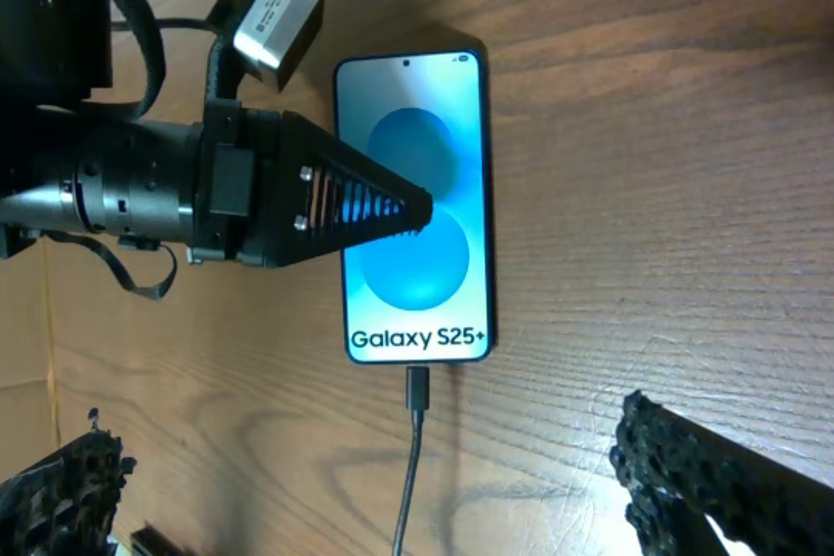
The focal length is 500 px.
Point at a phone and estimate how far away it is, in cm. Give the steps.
Location: (408, 94)
Opposite edges: (408, 54), (422, 360)
Size in the image = √((422 - 408)² + (360 - 54)²) = 306 px
Actual size ≈ 16.1 cm
Depth = focal length × actual size / size in the image = 500 × 16.1 / 306 = 26.3 cm
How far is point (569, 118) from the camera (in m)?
0.224
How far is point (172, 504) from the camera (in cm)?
55.8
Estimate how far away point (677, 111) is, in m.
0.195
